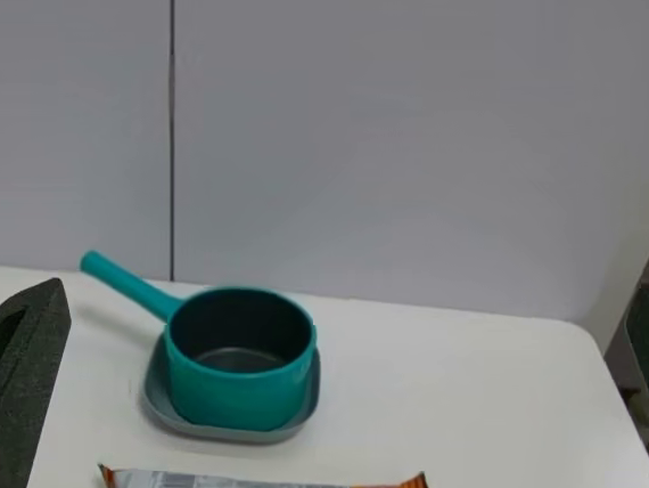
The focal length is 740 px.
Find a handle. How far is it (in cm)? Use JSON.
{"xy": [97, 263], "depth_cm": 57.6}
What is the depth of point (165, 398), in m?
0.561
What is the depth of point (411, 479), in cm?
50.0
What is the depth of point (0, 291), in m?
0.667
